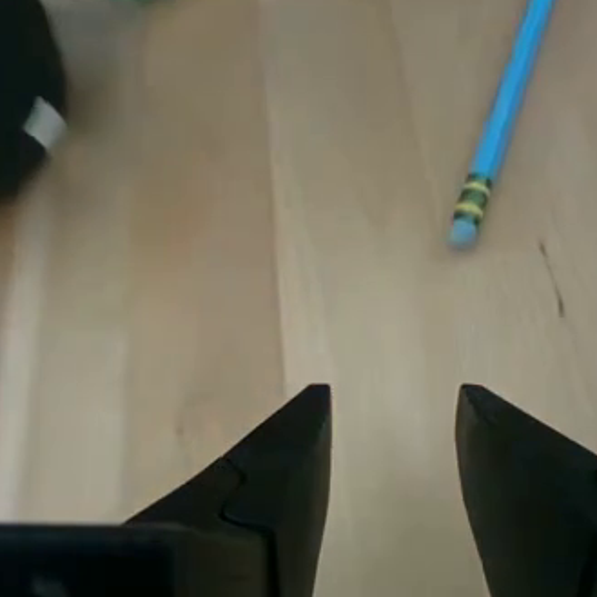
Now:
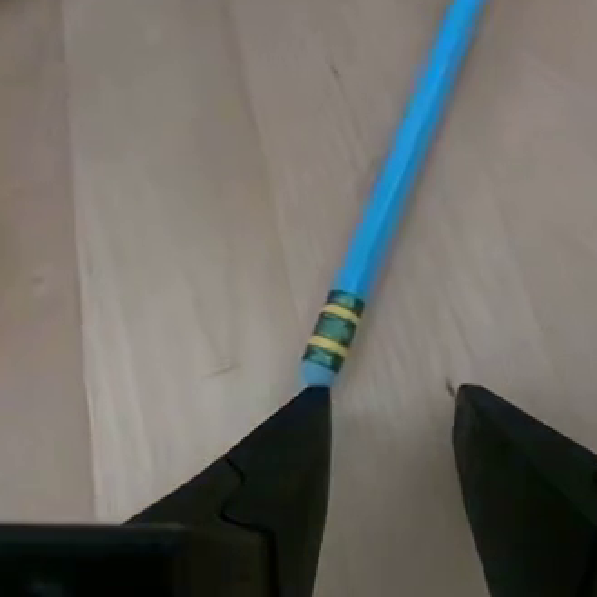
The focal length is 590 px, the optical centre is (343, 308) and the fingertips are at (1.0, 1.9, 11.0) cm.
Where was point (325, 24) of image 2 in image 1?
[452, 4]
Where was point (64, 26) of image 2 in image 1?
[260, 0]
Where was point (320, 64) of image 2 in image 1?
[448, 31]
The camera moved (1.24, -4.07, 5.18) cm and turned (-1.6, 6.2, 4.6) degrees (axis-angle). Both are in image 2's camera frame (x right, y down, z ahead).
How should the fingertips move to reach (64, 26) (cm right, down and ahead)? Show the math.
In image 1: (260, 0)
Lens distortion: small
Corrected for the turn = (260, 0) rotated by (1.6, -6.2, -4.6) degrees = (166, -18)
Parallax in x = 166 - 64 = 102 px
Pixels from centre = 166 - 343 = -177 px
Depth = (focal length * move right - pixels from centre * move ahead) / parallax = (590 * 1.24 - (-177) * 5.18) / 102 = (731.6 - (-916.86)) / 102 = 1648.46 / 102 = 16.2 cm
Right of the camera ~ -7.8 cm
Down from the camera ~ -7.8 cm
Offset = (right, down, depth) - fingertips = (-7.8, -7.8, 16.2) - (1.0, 1.9, 11.0) = (-8.8, -9.7, 5.2) cm
Between the fingers? no
